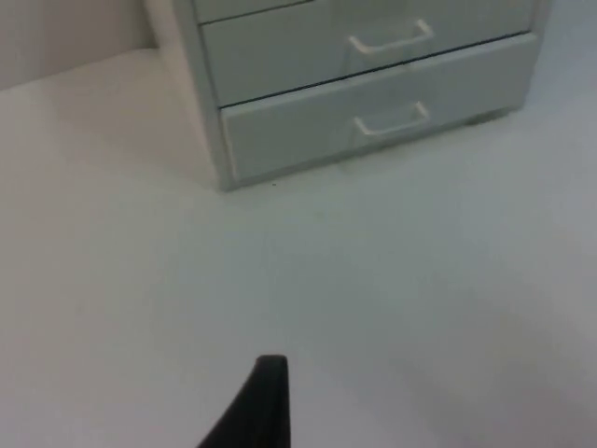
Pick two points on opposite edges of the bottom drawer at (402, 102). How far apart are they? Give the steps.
Physical size ~ 31.7 cm
Endpoints: (229, 145), (532, 70)
Apparent size = sqrt((532 - 229)**2 + (145 - 70)**2) = 312 px
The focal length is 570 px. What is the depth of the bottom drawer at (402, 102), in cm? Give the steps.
Depth = focal length * physical size / apparent size = 570 * 31.7 / 312 = 57.9 cm
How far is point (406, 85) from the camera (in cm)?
53.5
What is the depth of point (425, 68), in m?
0.530
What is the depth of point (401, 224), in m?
0.528
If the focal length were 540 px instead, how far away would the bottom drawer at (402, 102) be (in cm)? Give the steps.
Depth = focal length * physical size / apparent size = 540 * 31.7 / 312 = 54.9 cm
